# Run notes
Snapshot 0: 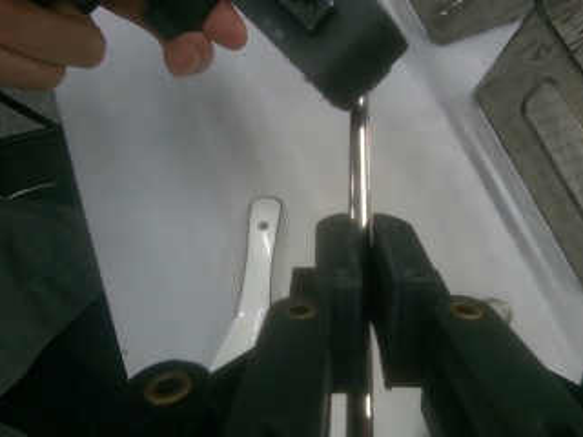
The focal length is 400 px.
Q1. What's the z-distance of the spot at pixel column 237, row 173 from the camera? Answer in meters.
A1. 0.24

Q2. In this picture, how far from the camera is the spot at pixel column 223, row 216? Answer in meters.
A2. 0.23

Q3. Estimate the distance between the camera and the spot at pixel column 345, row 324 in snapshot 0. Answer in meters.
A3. 0.07

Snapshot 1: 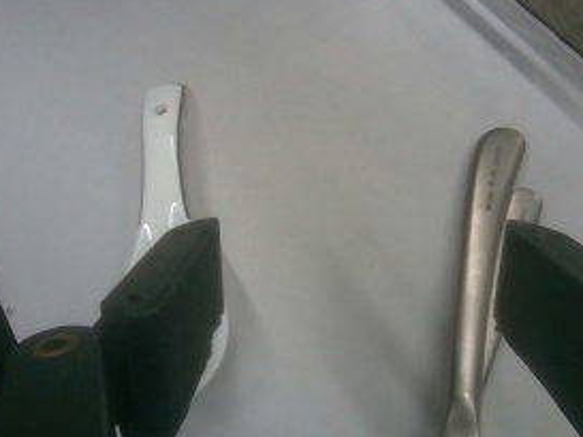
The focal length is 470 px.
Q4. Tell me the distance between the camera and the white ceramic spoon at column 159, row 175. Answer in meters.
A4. 0.18

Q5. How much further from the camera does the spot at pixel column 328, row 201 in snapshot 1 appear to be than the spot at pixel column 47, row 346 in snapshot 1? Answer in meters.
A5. 0.11

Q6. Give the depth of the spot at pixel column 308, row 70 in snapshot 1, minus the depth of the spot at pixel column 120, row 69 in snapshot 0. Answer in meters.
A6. -0.05

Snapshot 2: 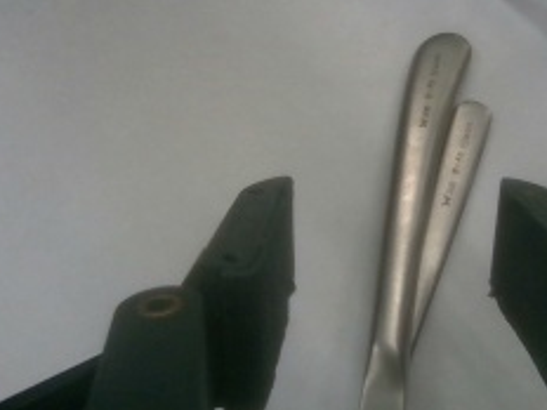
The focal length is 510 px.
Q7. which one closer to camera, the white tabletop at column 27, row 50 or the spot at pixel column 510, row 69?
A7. spot at pixel column 510, row 69

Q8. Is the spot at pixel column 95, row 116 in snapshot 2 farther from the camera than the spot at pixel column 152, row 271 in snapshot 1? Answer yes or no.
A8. Yes

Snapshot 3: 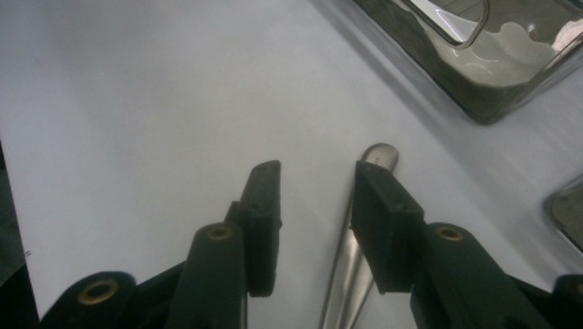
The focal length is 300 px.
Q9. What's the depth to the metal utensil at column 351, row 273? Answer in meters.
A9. 0.14

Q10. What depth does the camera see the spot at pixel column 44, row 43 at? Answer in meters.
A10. 0.22

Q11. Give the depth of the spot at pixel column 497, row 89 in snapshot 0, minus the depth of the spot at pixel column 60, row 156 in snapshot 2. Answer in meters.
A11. 0.04

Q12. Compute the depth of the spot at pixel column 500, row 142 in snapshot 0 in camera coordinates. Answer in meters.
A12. 0.24

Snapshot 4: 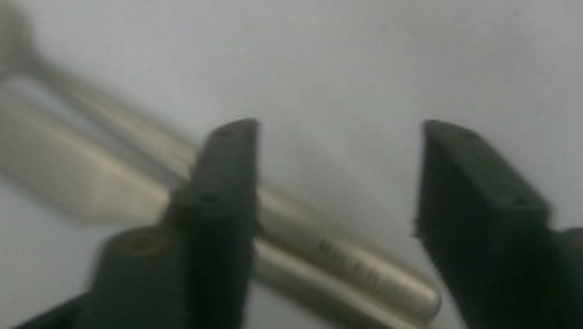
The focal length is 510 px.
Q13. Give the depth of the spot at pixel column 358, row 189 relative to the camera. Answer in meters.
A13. 0.15

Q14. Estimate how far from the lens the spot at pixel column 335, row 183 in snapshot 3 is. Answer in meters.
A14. 0.16

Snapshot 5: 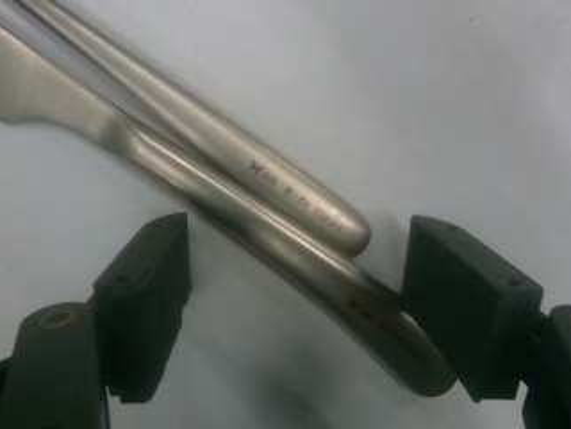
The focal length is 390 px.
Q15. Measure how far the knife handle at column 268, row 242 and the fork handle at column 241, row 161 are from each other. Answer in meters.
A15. 0.02

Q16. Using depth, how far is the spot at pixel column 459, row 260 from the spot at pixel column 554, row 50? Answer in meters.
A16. 0.08

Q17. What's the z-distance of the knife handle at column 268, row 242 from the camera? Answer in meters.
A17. 0.11

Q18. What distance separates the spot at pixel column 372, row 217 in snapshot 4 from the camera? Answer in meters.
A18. 0.15

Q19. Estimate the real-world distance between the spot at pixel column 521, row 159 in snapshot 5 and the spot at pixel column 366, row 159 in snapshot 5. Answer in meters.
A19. 0.05

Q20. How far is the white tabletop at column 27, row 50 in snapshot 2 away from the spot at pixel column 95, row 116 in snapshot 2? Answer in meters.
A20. 0.04

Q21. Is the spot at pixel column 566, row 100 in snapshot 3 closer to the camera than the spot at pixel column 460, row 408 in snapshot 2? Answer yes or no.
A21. No

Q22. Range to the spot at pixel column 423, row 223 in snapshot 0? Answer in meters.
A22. 0.23

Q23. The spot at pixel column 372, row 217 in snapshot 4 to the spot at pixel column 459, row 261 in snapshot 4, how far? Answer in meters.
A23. 0.06

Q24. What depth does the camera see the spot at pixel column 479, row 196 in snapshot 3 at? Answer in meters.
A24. 0.15

